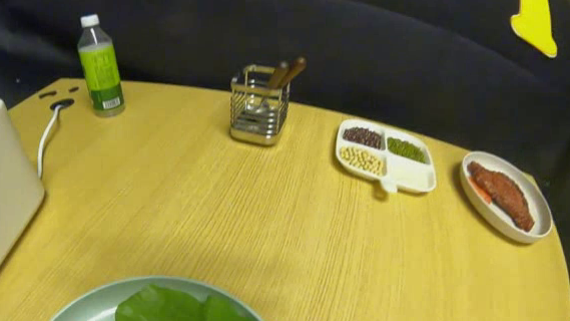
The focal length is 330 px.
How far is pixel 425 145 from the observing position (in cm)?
51.5

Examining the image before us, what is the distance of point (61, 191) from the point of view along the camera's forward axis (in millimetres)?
351

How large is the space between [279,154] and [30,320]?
1.289ft

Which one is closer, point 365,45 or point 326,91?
point 365,45

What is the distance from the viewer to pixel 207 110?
1.871 ft

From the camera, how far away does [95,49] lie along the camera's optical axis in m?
0.448

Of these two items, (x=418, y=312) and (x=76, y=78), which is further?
(x=76, y=78)

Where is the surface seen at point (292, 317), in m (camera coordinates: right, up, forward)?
(0.015, -0.156, 0.263)

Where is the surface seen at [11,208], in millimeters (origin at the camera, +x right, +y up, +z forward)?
(-285, -49, 255)

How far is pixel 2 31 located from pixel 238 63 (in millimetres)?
672

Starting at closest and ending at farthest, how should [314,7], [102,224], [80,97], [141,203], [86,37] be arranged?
[102,224] < [141,203] < [86,37] < [314,7] < [80,97]

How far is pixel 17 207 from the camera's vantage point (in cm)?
26.5

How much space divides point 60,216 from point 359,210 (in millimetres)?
362

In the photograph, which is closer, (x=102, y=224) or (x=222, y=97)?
(x=102, y=224)

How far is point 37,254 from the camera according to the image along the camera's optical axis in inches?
10.34

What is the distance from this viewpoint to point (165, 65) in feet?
2.142

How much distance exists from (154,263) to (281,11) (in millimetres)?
523

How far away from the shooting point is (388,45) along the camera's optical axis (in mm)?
561

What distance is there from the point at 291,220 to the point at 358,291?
0.120 m

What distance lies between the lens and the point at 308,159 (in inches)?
18.45

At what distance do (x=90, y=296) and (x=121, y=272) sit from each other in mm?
60

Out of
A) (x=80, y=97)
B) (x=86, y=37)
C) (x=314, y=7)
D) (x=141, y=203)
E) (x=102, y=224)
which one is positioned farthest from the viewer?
(x=80, y=97)

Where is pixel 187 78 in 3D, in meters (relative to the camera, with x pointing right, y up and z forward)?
(-0.196, 0.206, 0.669)
